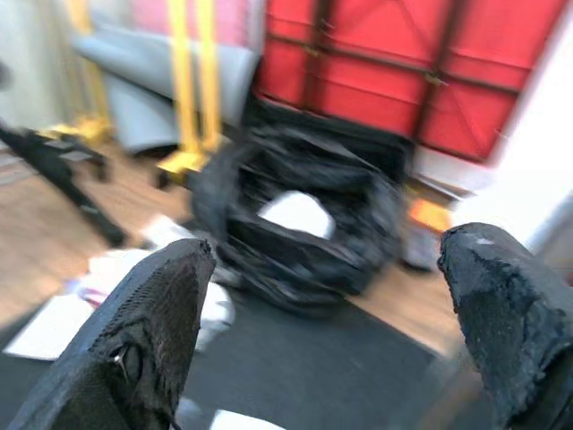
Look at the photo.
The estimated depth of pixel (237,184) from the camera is 0.914 meters.
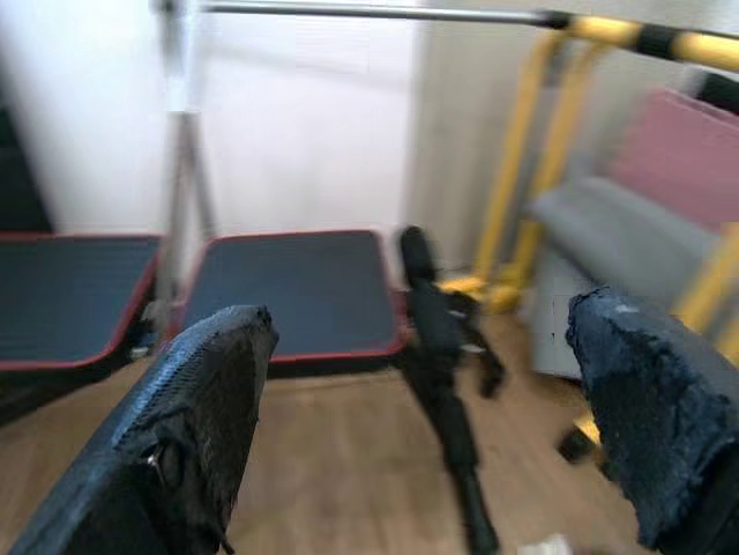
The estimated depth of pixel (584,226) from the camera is 1.029 meters.
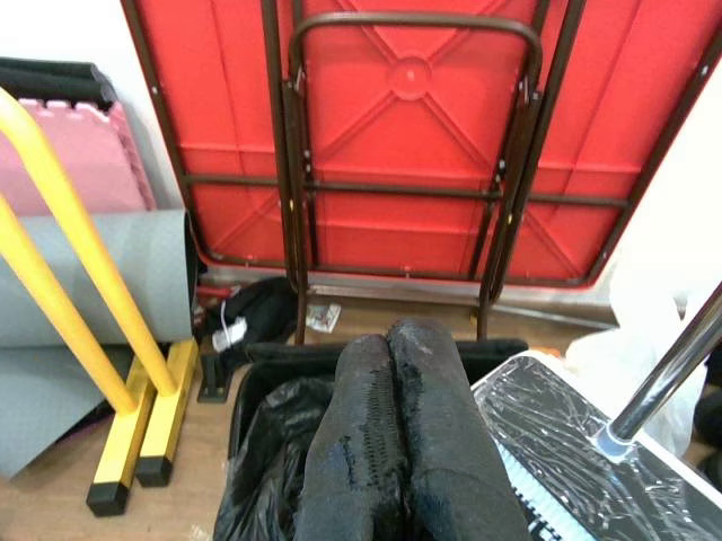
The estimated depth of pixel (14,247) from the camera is 0.634 meters.
